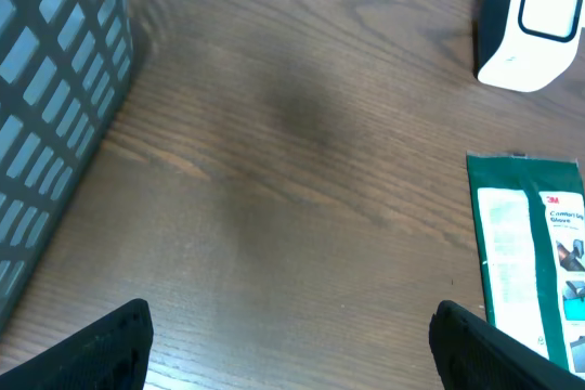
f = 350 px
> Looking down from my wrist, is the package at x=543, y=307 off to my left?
no
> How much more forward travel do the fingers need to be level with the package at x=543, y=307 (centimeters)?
18.9
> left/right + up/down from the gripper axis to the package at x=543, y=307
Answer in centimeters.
right 25.0, then down 17.7
